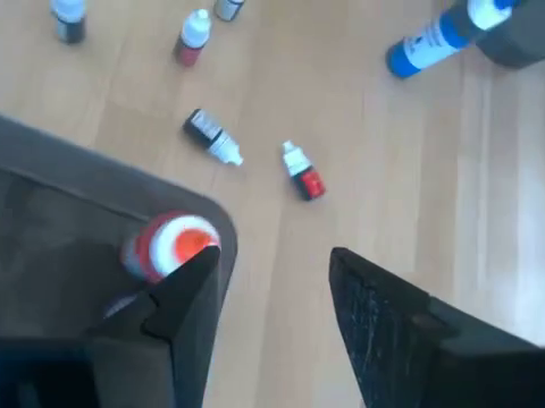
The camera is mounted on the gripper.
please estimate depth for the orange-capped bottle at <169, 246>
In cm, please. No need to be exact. 15 centimetres
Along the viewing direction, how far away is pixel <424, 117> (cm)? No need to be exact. 38 centimetres
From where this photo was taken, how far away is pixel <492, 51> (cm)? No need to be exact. 43 centimetres
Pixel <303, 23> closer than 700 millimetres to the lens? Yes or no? Yes
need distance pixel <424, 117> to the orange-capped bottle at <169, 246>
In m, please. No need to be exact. 0.31 metres
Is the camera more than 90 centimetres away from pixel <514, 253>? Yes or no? No
